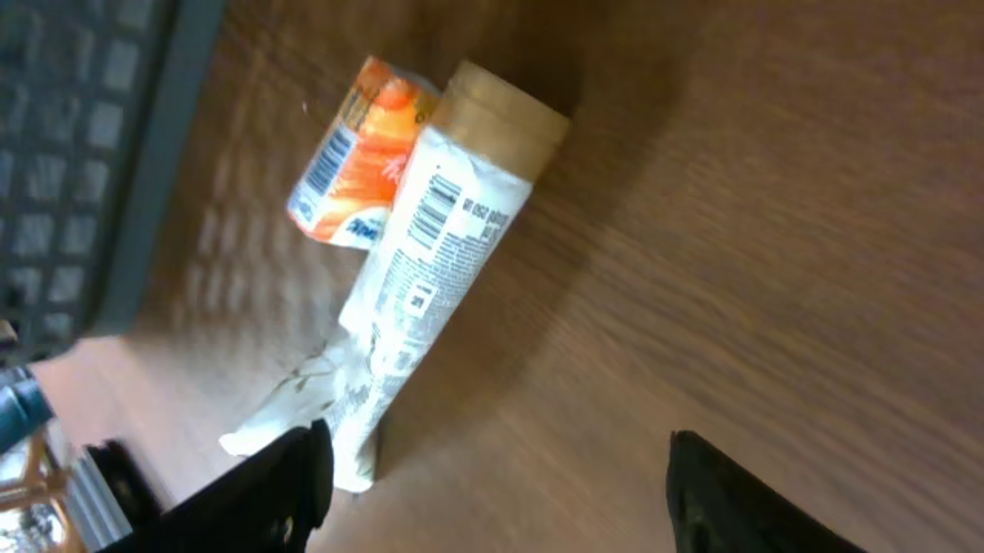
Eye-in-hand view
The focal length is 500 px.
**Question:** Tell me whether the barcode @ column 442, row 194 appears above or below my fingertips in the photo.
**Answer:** above

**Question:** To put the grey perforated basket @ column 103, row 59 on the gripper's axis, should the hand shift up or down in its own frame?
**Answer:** up

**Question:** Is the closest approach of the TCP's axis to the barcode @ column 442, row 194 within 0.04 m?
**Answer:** yes

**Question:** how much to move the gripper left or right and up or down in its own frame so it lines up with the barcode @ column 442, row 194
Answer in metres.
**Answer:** left by 0.017 m and up by 0.023 m

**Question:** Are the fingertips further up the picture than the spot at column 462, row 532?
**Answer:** yes

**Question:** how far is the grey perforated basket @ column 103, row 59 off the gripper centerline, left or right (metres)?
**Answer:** left by 0.214 m

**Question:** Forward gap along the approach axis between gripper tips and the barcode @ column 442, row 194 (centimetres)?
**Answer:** 10.3 cm

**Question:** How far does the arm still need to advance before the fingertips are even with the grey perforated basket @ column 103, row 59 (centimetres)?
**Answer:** 22.5 cm

